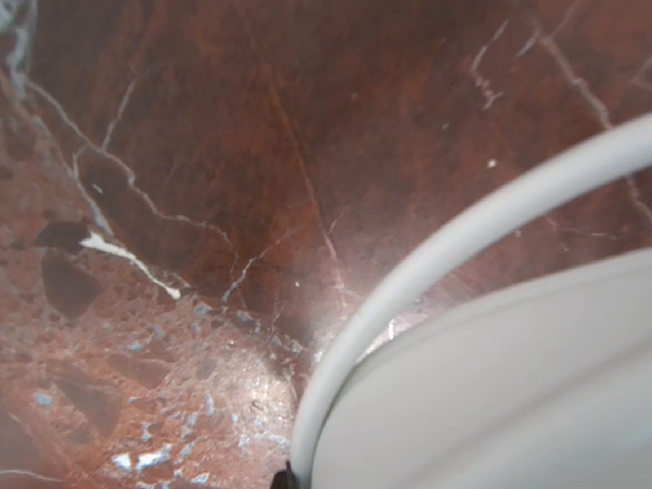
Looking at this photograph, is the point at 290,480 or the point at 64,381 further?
the point at 64,381

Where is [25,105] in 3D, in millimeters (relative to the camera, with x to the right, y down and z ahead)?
(-68, -29, 83)

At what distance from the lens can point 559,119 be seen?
3.94 inches

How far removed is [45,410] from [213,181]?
0.274 ft

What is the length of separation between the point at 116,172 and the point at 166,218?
1.5 cm

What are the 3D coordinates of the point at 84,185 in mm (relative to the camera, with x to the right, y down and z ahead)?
(-59, -13, 89)

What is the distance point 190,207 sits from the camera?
0.308ft

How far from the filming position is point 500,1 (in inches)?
3.58

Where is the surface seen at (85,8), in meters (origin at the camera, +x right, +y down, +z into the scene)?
(-0.051, -0.046, 0.080)

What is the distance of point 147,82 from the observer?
0.085 m

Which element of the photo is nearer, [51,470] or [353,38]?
[353,38]

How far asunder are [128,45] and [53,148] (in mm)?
28

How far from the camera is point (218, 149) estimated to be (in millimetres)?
91

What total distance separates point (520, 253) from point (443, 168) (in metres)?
0.033

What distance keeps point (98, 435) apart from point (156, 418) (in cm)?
1.9

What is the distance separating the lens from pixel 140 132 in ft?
0.288

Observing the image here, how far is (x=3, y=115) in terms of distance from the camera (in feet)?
0.272

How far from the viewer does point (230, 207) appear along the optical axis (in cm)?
9.5

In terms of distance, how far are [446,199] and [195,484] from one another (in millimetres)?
115

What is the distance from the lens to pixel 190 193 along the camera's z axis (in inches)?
3.67

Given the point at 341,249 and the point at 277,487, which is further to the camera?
the point at 341,249
